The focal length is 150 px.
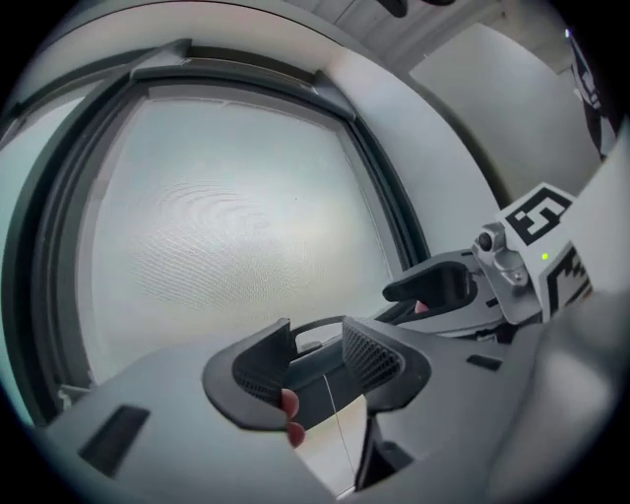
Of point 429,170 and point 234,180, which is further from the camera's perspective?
point 429,170

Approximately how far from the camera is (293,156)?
0.390 metres

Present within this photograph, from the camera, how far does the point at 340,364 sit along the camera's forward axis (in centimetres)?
21.3

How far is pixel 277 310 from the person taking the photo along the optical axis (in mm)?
250

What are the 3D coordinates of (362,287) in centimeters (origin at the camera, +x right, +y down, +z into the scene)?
(12.5, 9.8, 37.0)

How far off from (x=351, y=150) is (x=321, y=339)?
644 mm

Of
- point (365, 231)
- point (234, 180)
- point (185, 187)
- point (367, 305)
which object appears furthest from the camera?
point (365, 231)

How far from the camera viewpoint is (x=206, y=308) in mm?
195

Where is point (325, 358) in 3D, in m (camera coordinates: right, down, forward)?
(0.017, 0.177, 0.210)

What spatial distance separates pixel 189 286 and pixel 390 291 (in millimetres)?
288

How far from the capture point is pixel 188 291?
0.188 meters

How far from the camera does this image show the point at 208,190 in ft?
0.803

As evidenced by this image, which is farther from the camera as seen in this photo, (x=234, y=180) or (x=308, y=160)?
(x=308, y=160)

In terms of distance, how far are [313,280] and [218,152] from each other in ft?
1.209

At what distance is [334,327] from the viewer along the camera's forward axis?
0.270 meters

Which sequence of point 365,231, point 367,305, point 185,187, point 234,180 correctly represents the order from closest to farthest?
point 185,187
point 234,180
point 367,305
point 365,231

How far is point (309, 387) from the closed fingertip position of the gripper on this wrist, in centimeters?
16.5

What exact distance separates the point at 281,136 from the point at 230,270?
424 millimetres

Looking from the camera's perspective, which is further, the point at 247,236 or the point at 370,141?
the point at 370,141

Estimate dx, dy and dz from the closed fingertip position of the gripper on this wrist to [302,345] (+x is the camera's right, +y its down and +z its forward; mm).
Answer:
(-28, 108, 117)

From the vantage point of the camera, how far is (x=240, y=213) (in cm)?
26.8

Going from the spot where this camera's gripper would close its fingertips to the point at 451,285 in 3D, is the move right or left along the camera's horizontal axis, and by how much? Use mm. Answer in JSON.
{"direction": "right", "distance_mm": 150}

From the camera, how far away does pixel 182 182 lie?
8.66 inches

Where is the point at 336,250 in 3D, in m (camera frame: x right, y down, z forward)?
(0.053, 0.001, 0.361)

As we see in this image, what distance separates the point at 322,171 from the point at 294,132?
0.186 meters

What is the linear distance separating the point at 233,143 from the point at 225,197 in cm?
17.4

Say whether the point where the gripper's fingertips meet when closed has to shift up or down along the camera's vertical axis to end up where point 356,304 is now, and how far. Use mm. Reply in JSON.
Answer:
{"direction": "down", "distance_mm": 80}
